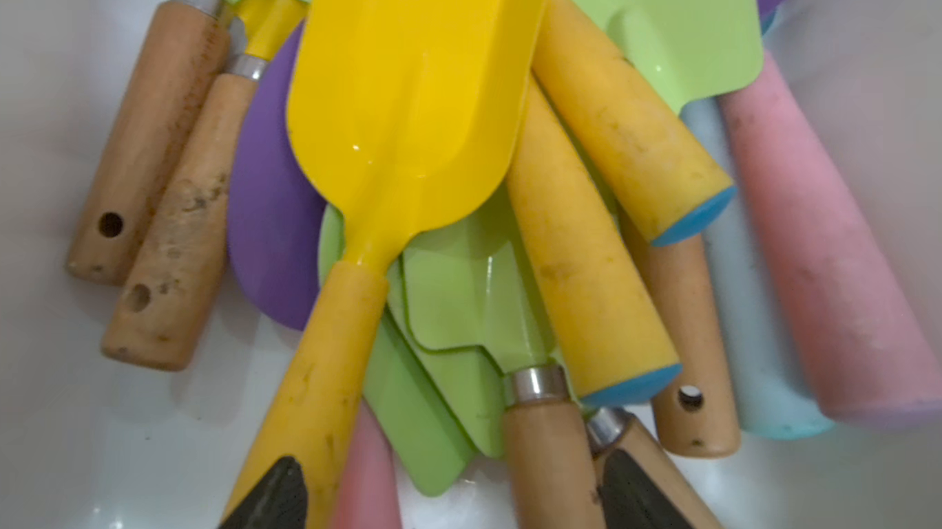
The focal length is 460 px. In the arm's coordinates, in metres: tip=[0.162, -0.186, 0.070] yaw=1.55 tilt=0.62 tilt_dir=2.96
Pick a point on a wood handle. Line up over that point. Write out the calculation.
Wood handle: at (554, 504)
Going straight down, the gripper lands at: (437, 419)
Offset right in the picture ≈ 0.028 m
Offset up in the picture ≈ -0.015 m
Picture right, in the arm's axes = (cos(yaw), sin(yaw)) = (cos(1.55), sin(1.55)) = (0.021, 1.000)
Picture up, in the arm's axes = (-sin(yaw), cos(yaw)) = (-1.000, 0.021)
Move = offset right · picture right + offset up · picture up = 0.028 · (0.021, 1.000) + (-0.015) · (-1.000, 0.021) = (0.016, 0.028) m
New position = tip + move = (0.162, -0.186) + (0.016, 0.028) = (0.178, -0.158) m
Length of the move = √(0.016² + 0.028²) = 0.032 m
Lined up before moving (within 0.02 m)? 0.032 ≥ 0.02, so no
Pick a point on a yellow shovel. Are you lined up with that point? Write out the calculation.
Yellow shovel: at (418, 76)
Going straight down, the gripper lands at: (437, 419)
Offset right in the picture ≈ -0.008 m
Offset up in the picture ≈ 0.088 m
Picture right, in the arm's axes = (cos(yaw), sin(yaw)) = (cos(1.55), sin(1.55)) = (0.021, 1.000)
Picture up, in the arm's axes = (-sin(yaw), cos(yaw)) = (-1.000, 0.021)
Move = offset right · picture right + offset up · picture up = -0.008 · (0.021, 1.000) + 0.088 · (-1.000, 0.021) = (-0.088, -0.006) m
New position = tip + move = (0.162, -0.186) + (-0.088, -0.006) = (0.074, -0.192) m
Length of the move = √((-0.088)² + (-0.006)²) = 0.088 m
Lined up (within 0.02 m)? 0.088 ≥ 0.02, so no
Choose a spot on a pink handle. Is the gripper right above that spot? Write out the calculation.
Pink handle: at (368, 504)
Going straight down, the gripper lands at: (437, 419)
Offset right in the picture ≈ -0.019 m
Offset up in the picture ≈ -0.017 m
Picture right, in the arm's axes = (cos(yaw), sin(yaw)) = (cos(1.55), sin(1.55)) = (0.021, 1.000)
Picture up, in the arm's axes = (-sin(yaw), cos(yaw)) = (-1.000, 0.021)
Move = offset right · picture right + offset up · picture up = -0.019 · (0.021, 1.000) + (-0.017) · (-1.000, 0.021) = (0.017, -0.019) m
New position = tip + move = (0.162, -0.186) + (0.017, -0.019) = (0.179, -0.205) m
Length of the move = √(0.017² + (-0.019)²) = 0.025 m
Lined up (within 0.02 m)? 0.025 ≥ 0.02, so no
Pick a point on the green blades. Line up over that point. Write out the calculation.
Green blades: at (468, 291)
Going straight down, the gripper lands at: (437, 419)
Offset right in the picture ≈ 0.009 m
Offset up in the picture ≈ 0.034 m
Picture right, in the arm's axes = (cos(yaw), sin(yaw)) = (cos(1.55), sin(1.55)) = (0.021, 1.000)
Picture up, in the arm's axes = (-sin(yaw), cos(yaw)) = (-1.000, 0.021)
Move = offset right · picture right + offset up · picture up = 0.009 · (0.021, 1.000) + 0.034 · (-1.000, 0.021) = (-0.034, 0.010) m
New position = tip + move = (0.162, -0.186) + (-0.034, 0.010) = (0.128, -0.176) m
Length of the move = √((-0.034)² + 0.010²) = 0.035 m
Lined up before moving (within 0.02 m)? 0.035 ≥ 0.02, so no
